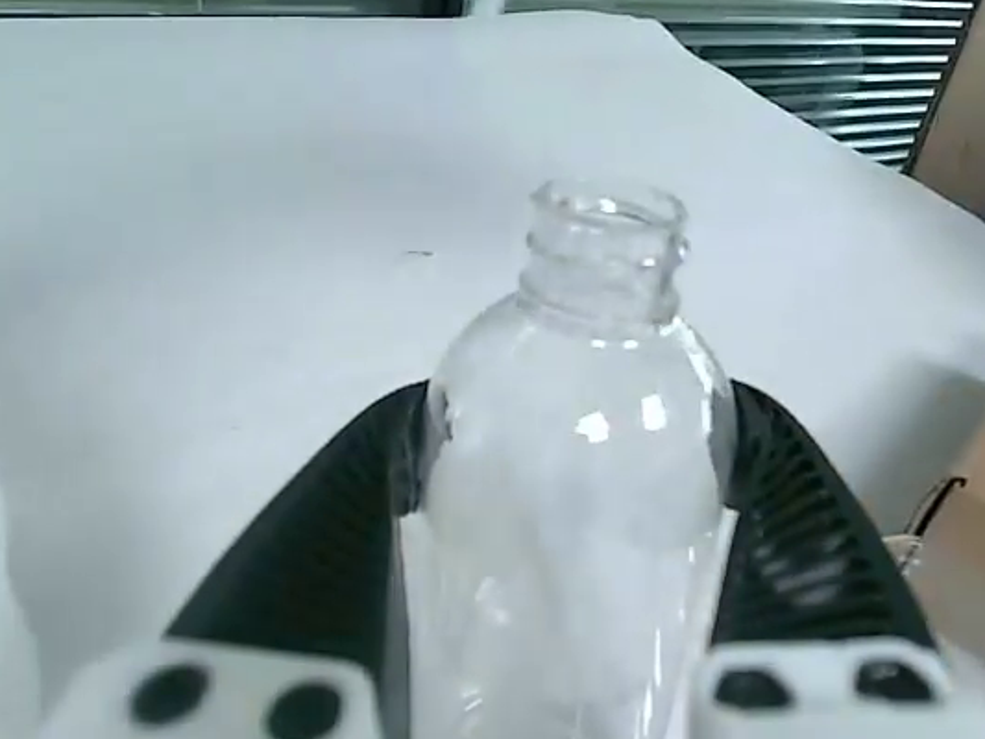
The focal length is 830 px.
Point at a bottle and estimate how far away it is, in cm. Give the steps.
Position in the image: (581, 407)
Edge pixels: (422, 462), (724, 480)
Size in pixels = sqrt((724 - 422)^2 + (480 - 462)^2) = 303 px
True size ≈ 4.5 cm
Depth = focal length * true size / size in pixels = 830 * 4.5 / 303 = 12.3 cm
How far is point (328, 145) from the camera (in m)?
0.43
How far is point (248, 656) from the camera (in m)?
0.07
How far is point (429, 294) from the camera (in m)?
0.35
